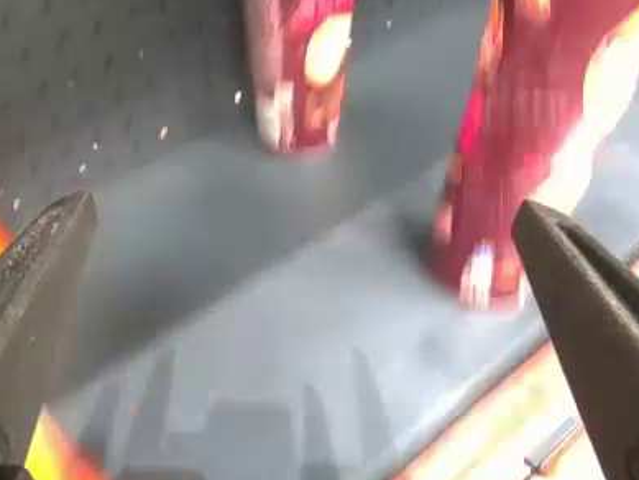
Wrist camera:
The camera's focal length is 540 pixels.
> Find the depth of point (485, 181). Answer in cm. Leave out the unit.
27.8
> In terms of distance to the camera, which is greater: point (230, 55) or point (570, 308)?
point (230, 55)
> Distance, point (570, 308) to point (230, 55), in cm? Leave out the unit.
37.2
